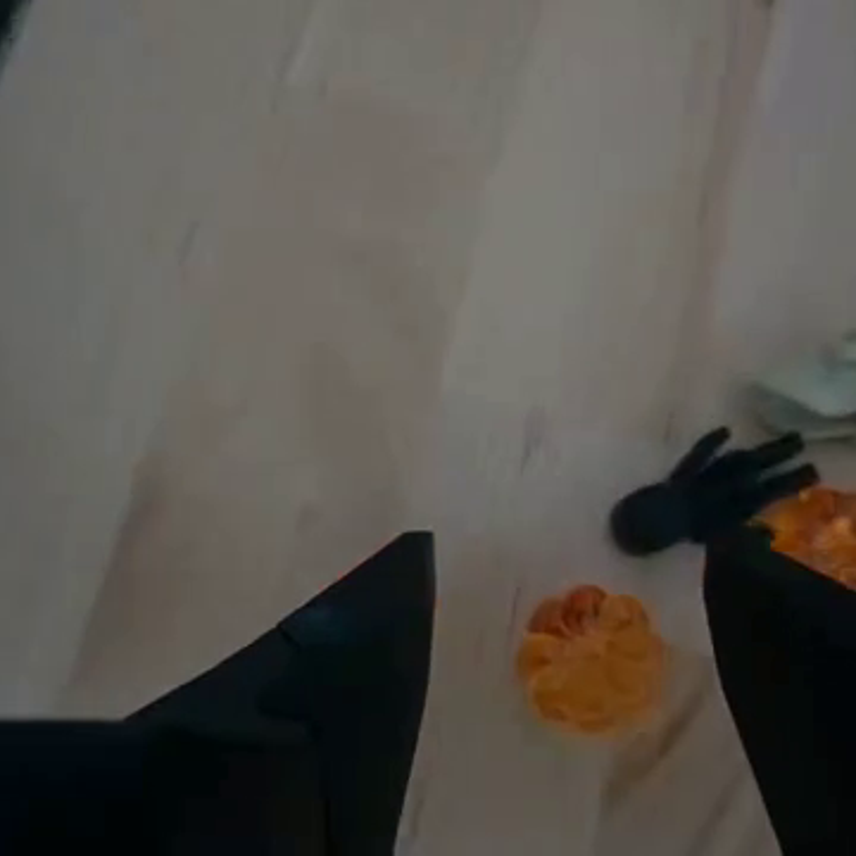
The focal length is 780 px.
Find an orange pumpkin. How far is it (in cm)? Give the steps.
Pixel: (593, 659)
Endpoints: (522, 642), (666, 683)
Span in the image = √((666 - 522)² + (683 - 642)²) = 150 px
Actual span ≈ 2.4 cm
Distance = focal length × actual span / span in the image = 780 × 2.4 / 150 = 12.5 cm
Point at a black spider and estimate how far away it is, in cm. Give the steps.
Pixel: (709, 495)
Endpoints: (614, 538), (800, 437)
Span in the image = √((800 - 614)² + (538 - 437)²) = 212 px
Actual span ≈ 3.6 cm
Distance = focal length × actual span / span in the image = 780 × 3.6 / 212 = 13.2 cm
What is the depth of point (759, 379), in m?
0.140
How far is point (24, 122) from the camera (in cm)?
14.7
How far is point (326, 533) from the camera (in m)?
0.132
